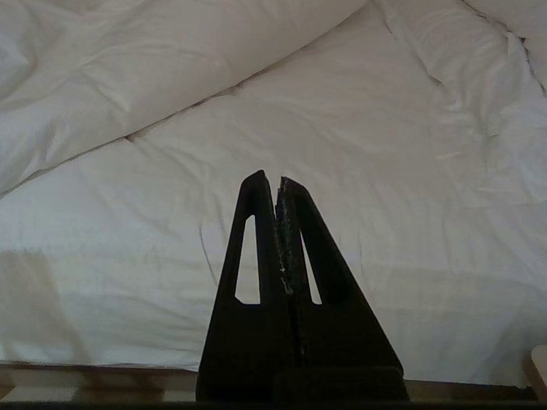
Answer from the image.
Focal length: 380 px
The surface at [117, 161] — depth, in centimetres? No need to be exact. Leave out the unit. -> 47
depth check: the surface at [348, 28] beyond the surface at [426, 303]? Return a boolean. -> true
Camera distance of the surface at [509, 290], in centimetres? No need to be exact. Leave out the unit. -> 42
What's the depth to the surface at [42, 31], in centimetres? No need to be exact. Leave out the unit. -> 59
Estimate depth: the surface at [407, 279]. [centimetres] No need to be exact. Leave out the unit. -> 41
Does the surface at [99, 190] lie beyond 30 cm of the camera? Return a boolean. -> true
